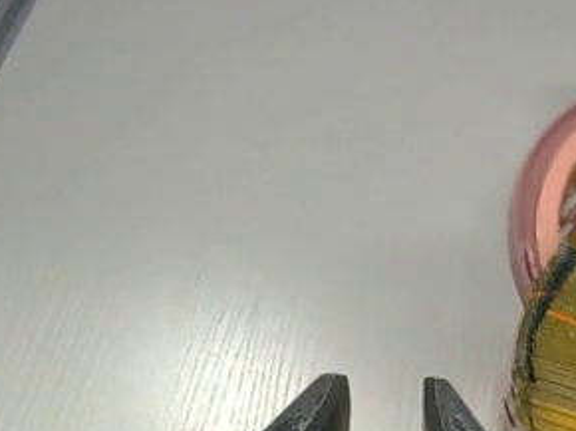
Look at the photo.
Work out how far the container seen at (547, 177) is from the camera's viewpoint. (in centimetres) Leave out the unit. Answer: 24.0
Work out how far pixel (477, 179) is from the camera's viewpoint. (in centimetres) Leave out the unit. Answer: 44.7
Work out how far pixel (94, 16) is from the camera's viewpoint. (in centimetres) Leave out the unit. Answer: 52.4
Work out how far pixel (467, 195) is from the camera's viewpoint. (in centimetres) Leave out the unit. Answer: 44.2
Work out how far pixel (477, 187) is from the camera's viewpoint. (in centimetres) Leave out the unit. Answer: 44.5
